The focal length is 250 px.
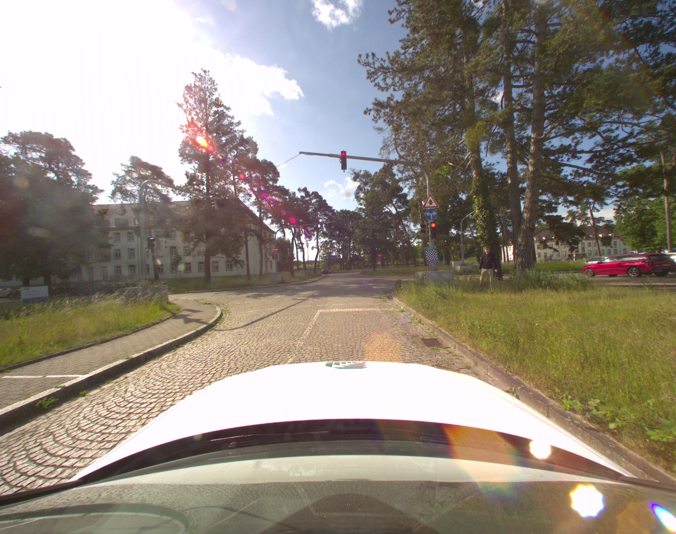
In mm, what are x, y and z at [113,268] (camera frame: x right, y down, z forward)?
(-48255, 545, 53202)

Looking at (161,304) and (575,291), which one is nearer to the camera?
(575,291)

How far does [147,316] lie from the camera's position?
8408 mm

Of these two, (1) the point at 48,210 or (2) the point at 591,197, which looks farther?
(1) the point at 48,210

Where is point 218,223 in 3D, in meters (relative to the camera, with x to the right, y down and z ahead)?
(-13.33, -4.48, 27.23)

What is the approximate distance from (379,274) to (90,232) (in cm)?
3473

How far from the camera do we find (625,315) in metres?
4.53

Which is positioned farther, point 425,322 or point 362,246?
point 362,246

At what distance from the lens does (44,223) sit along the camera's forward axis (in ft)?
72.1

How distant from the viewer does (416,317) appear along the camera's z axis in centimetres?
751

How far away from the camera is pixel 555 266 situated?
27637 millimetres

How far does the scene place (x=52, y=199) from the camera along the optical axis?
23.4m

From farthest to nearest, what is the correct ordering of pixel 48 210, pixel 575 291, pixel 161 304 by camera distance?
1. pixel 48 210
2. pixel 161 304
3. pixel 575 291

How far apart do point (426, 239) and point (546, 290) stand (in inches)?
1131

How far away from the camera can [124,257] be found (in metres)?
53.2

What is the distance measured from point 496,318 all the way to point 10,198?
37.6 m

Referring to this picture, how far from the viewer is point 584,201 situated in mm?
13119

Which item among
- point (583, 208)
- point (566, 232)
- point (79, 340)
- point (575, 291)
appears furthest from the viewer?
point (583, 208)

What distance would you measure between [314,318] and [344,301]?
3787mm

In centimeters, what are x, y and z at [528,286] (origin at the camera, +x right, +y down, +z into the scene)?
(663, 76, 903)

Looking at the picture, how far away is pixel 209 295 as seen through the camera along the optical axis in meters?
18.9

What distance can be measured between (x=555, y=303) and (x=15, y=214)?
4225 centimetres

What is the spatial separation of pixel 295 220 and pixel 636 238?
102m
